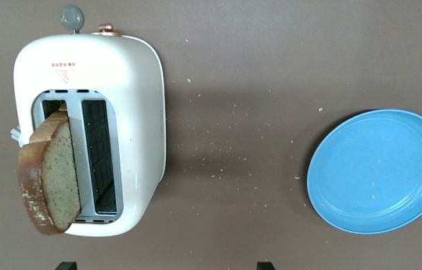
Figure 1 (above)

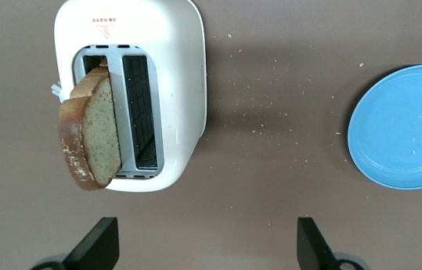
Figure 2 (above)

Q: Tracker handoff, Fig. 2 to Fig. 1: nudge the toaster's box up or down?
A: down
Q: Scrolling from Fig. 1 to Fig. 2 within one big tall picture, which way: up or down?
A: down
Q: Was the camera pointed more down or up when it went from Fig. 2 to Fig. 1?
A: up
